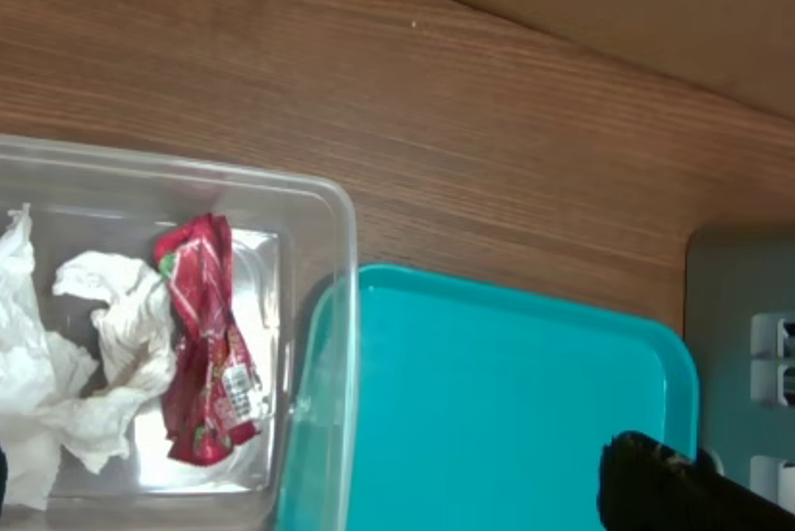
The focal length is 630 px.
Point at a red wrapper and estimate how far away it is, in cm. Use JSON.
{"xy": [211, 396], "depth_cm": 34.3}
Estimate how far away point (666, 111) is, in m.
0.52
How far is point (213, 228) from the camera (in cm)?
35.4
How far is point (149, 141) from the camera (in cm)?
39.9
